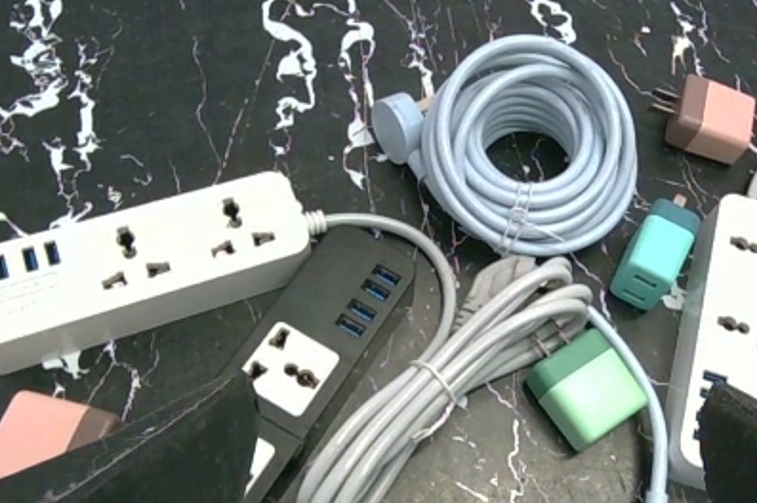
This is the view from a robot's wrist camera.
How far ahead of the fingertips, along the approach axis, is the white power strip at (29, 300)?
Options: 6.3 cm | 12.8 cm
12.8 cm

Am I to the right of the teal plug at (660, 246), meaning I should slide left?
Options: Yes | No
No

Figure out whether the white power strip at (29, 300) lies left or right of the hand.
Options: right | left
left

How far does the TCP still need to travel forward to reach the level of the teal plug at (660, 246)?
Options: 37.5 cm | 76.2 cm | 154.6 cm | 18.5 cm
18.5 cm

